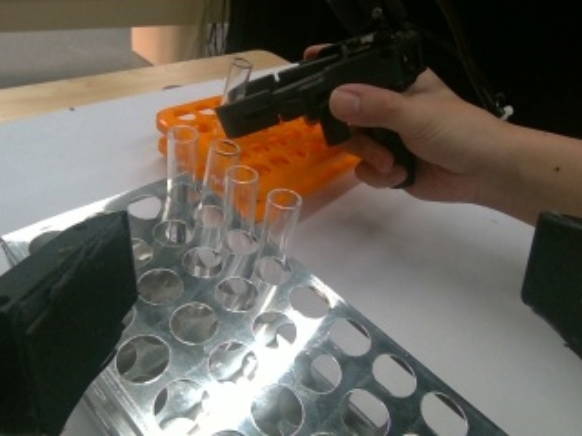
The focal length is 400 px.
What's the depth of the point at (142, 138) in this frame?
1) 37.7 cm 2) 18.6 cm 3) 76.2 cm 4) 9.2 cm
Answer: 1
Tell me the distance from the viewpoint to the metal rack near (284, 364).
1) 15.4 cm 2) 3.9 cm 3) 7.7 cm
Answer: 1
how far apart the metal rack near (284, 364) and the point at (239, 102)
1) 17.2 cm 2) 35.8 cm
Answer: 1
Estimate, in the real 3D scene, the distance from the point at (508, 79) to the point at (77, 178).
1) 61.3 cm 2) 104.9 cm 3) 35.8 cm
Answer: 2
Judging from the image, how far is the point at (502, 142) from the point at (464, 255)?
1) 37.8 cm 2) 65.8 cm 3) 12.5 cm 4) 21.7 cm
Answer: 3
